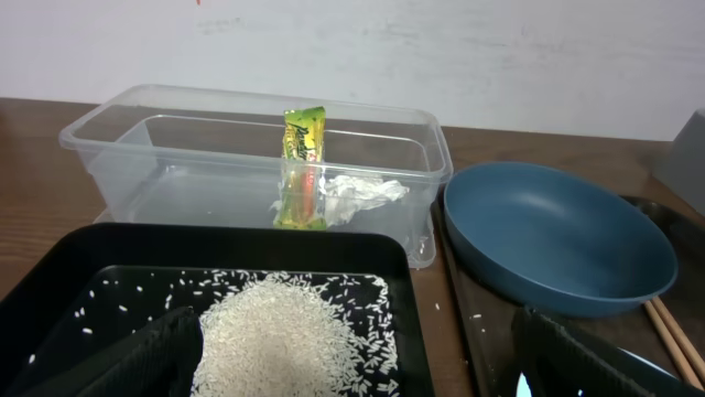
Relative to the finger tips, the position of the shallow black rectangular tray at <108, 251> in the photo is higher.
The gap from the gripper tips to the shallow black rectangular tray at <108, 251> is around 29.0 cm.
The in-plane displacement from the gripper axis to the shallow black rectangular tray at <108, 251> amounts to 20.7 cm to the left and 9.9 cm down.
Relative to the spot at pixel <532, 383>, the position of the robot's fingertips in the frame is higher.
